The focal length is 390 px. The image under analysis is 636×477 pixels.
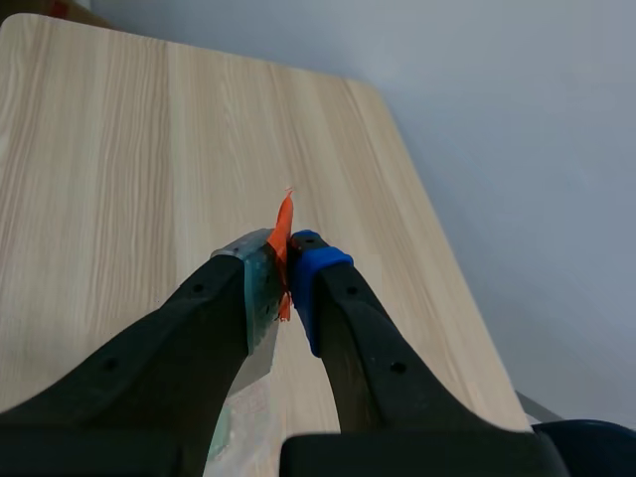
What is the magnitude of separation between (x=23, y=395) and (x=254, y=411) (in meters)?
0.189

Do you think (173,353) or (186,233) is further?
(186,233)

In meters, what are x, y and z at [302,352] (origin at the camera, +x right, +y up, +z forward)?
(-0.023, -0.124, 0.416)

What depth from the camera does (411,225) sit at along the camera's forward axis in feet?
1.943

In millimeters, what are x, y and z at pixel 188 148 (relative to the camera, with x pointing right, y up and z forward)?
(-179, 116, 511)

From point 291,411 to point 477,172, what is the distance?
0.643 m

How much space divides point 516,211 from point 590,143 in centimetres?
19.7

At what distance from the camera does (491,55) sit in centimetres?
66.2

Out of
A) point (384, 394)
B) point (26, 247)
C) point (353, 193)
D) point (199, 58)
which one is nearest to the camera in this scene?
point (384, 394)

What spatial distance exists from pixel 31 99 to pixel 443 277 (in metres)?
0.577

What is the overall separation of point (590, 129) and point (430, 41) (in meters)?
0.323

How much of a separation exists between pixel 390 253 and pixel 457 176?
389mm

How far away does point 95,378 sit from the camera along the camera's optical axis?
0.195 ft

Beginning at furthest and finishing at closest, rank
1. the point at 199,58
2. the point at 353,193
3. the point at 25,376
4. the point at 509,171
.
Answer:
the point at 509,171 → the point at 199,58 → the point at 353,193 → the point at 25,376

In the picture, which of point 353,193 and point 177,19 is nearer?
point 353,193

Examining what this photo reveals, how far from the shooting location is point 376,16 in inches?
26.87

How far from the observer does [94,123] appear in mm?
477

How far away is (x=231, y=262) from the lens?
0.328 feet

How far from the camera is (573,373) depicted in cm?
112.1

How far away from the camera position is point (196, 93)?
1.881ft

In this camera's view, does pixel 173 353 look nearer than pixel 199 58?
Yes

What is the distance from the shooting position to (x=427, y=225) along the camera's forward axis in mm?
606

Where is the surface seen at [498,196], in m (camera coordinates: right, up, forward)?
(0.376, 0.087, 0.836)
